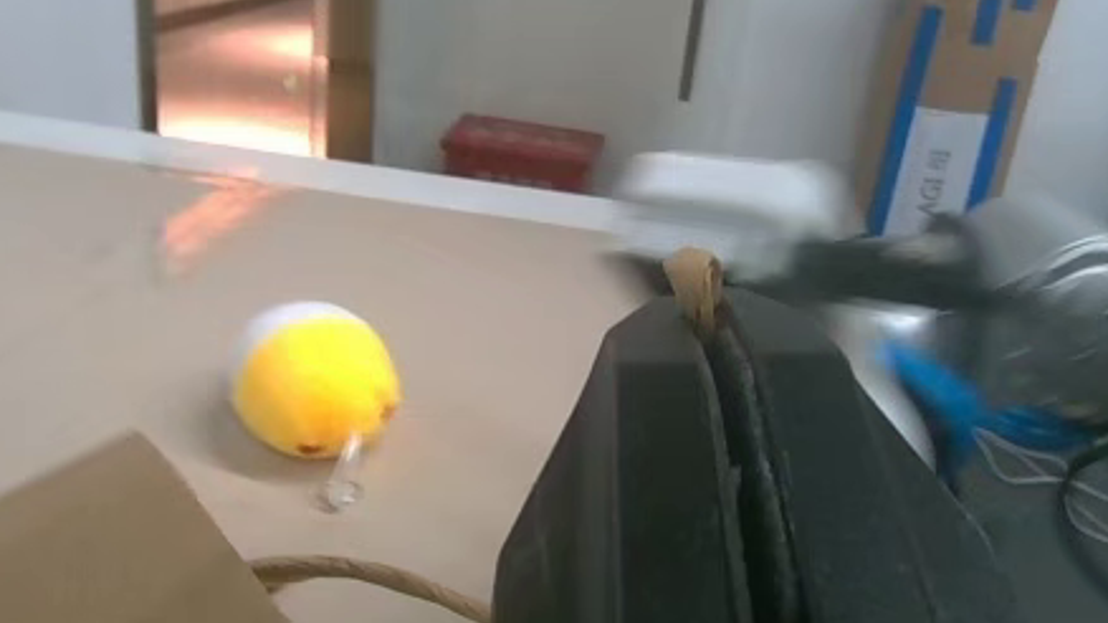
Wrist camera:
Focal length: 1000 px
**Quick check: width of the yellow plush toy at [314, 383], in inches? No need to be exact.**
Around 3 inches across.

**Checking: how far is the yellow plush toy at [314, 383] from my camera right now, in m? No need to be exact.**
About 0.41 metres from the camera.

